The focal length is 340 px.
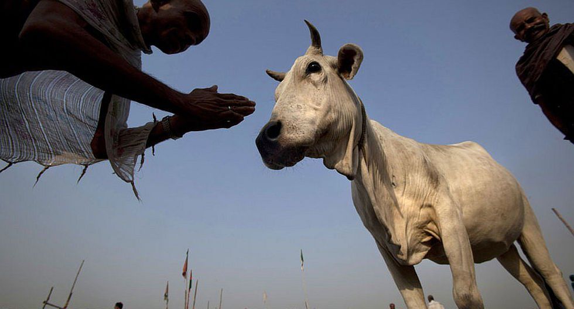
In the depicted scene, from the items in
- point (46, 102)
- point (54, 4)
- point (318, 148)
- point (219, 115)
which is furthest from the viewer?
point (318, 148)

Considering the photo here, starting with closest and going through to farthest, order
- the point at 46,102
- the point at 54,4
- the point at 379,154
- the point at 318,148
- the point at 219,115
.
the point at 54,4 < the point at 219,115 < the point at 46,102 < the point at 318,148 < the point at 379,154

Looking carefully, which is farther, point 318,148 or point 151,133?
point 318,148

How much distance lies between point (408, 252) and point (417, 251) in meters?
0.11

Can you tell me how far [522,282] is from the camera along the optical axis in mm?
4445

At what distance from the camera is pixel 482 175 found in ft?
12.4

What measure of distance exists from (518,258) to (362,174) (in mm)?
3042

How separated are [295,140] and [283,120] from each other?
0.19 meters

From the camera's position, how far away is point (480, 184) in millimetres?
3643

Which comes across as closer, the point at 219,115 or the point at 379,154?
the point at 219,115

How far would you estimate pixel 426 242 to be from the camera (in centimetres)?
317

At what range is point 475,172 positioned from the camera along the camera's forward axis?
3.78 meters

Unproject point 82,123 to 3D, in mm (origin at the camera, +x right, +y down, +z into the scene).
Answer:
(-1242, -190, 2047)

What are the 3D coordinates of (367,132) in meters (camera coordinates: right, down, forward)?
(0.80, -0.22, 3.35)

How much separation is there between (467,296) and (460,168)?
1.51m

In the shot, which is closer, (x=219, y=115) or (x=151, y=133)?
(x=219, y=115)

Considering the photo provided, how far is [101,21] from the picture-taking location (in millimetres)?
1488

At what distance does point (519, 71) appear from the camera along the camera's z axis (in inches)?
148

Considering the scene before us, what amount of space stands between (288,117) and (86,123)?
1347 mm

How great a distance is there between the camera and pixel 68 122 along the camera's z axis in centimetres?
200

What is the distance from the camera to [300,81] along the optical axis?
297 cm

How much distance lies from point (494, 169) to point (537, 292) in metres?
1.70

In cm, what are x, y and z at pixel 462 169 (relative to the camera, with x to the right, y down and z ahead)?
(196, 17, 377)
